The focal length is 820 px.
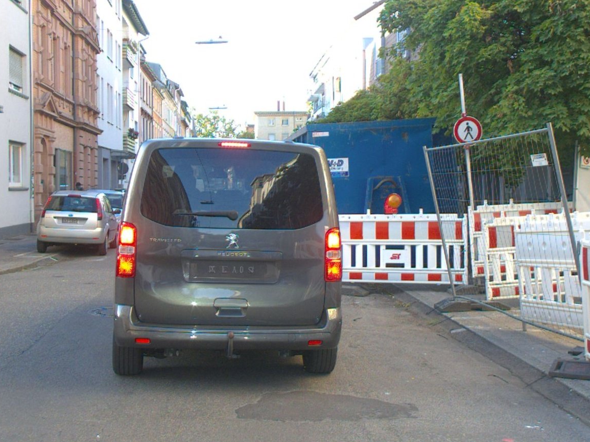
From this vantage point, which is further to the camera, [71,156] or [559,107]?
[71,156]

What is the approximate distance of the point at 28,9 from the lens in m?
27.2

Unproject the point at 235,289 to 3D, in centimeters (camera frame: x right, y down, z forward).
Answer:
(-45, 49, 631)

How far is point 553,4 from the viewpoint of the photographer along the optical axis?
36.6ft

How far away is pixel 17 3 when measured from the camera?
26915 mm

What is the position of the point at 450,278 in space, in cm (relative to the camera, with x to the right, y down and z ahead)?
(227, 80, 1209)

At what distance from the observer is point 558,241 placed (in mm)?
8129

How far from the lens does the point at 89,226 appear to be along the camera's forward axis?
19.4m

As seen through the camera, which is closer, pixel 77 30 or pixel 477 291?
pixel 477 291

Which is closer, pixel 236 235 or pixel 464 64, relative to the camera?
pixel 236 235

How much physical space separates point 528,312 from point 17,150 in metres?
22.0

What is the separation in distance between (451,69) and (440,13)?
1050mm

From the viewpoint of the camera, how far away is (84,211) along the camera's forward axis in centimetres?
1941

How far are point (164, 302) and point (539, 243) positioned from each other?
412 centimetres

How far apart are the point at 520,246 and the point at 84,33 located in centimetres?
2978

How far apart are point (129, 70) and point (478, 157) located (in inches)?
1638

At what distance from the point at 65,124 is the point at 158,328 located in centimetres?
2862

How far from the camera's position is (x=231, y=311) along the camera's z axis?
6332 mm

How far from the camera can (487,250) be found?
1035 centimetres

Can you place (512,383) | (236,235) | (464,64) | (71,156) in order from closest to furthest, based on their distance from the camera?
(236,235)
(512,383)
(464,64)
(71,156)

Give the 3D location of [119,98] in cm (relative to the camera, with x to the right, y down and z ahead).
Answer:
(-1078, -713, 5011)

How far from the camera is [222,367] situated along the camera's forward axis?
6250 mm

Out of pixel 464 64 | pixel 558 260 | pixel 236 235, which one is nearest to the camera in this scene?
pixel 236 235
